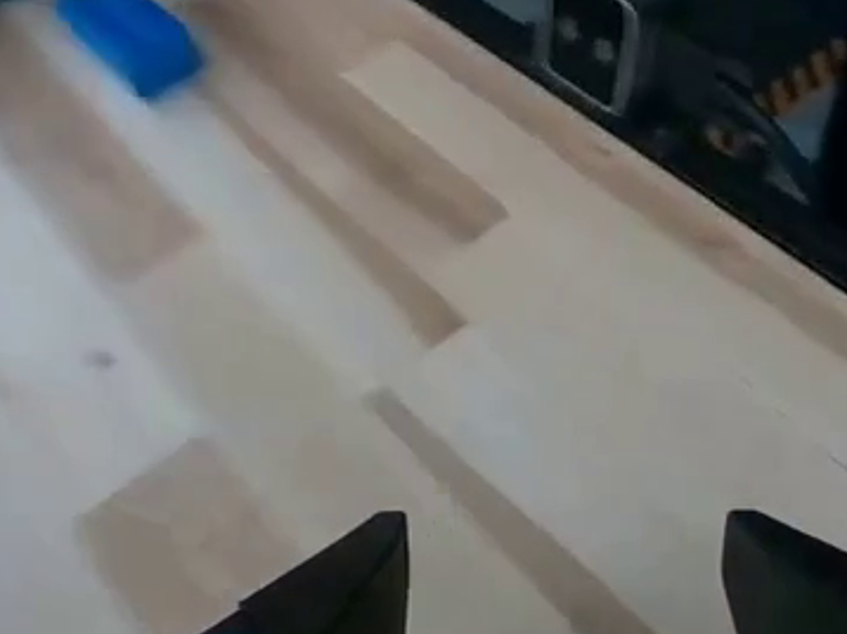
(1) Looking at this photo directly, which side of the picture is the blue block near x=128, y=39 on, right or left?
Solution: left
(2) Which of the gripper's sides, left or right, faces away from the blue block near x=128, y=39 from the wrist camera's view?
Solution: right
